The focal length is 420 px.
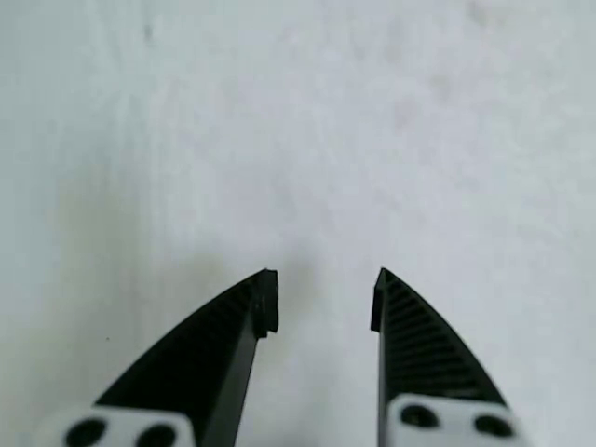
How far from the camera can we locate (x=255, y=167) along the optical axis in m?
0.181

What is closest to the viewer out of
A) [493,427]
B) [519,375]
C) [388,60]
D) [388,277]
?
[493,427]

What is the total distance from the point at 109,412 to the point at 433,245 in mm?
123

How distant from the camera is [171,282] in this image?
18.1 cm

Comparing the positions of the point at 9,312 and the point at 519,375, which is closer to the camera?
the point at 519,375

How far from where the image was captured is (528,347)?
14.7 centimetres

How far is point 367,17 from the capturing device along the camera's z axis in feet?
0.597

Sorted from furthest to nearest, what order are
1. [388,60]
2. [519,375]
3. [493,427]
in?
[388,60]
[519,375]
[493,427]

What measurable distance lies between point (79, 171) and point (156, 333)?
3.40 inches

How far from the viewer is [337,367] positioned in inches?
6.29

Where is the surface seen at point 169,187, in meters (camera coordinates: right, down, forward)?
(-0.058, -0.016, 0.189)

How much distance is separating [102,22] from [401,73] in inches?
5.95

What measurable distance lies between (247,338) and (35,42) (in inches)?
8.19

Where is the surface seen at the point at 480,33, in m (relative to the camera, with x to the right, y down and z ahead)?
(0.074, -0.077, 0.171)

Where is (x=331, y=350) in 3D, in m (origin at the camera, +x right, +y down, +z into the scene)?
(0.013, 0.048, 0.161)

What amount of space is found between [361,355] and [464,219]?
0.064m

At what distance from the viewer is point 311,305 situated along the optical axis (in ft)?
0.545

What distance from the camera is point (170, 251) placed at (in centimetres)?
18.3

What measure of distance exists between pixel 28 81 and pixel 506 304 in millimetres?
245

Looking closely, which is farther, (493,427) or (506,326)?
(506,326)

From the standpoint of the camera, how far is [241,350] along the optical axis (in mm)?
102

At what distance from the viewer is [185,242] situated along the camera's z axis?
0.182 metres

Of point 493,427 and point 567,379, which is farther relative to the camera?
point 567,379
